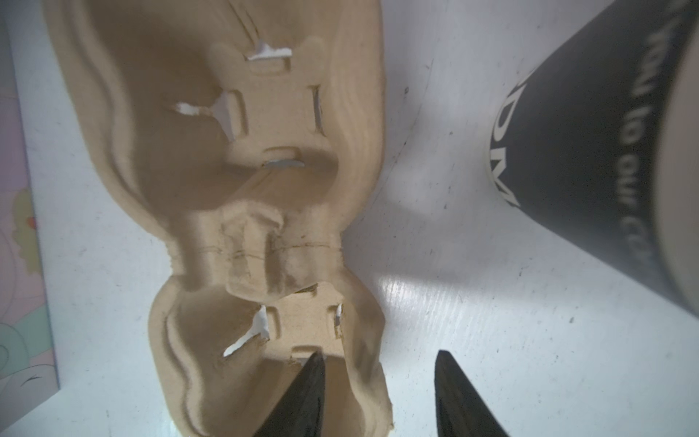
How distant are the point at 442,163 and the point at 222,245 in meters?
0.104

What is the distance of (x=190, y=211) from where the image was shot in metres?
0.085

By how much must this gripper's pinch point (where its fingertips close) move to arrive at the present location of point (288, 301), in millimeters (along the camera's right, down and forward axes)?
(-44, -12, 40)

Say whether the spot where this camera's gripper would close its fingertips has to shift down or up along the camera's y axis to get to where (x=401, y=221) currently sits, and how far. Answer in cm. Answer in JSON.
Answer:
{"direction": "up", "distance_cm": 5.3}

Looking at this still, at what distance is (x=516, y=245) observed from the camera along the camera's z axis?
133 millimetres

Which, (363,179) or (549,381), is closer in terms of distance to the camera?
(363,179)

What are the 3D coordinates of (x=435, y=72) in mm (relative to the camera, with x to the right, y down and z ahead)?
(31, -69, 116)

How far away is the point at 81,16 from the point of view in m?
0.066

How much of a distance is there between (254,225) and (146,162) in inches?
1.56

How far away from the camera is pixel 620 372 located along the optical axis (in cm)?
14.6

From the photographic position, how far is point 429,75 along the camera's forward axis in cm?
11.6

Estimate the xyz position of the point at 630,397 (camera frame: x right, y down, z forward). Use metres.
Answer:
(0.160, 0.098, 0.150)

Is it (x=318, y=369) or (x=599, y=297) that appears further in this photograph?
(x=599, y=297)

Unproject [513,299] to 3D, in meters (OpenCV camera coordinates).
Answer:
(0.081, 0.038, 0.139)

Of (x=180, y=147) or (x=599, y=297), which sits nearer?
(x=180, y=147)

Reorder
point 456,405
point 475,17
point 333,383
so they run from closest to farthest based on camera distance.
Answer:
point 456,405 < point 475,17 < point 333,383

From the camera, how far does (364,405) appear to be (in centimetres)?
10.0

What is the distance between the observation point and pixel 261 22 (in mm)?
94

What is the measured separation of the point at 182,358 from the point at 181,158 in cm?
7.4

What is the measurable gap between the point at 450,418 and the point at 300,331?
0.095 meters

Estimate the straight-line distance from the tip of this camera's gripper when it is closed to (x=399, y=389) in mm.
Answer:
78

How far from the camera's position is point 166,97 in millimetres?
86

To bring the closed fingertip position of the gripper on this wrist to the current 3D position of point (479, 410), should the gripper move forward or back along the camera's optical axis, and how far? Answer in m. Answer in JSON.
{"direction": "back", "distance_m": 0.031}

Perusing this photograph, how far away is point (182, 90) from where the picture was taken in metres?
0.091

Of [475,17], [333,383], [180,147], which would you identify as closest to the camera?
[180,147]

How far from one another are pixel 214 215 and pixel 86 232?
0.118m

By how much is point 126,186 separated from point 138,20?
4.8cm
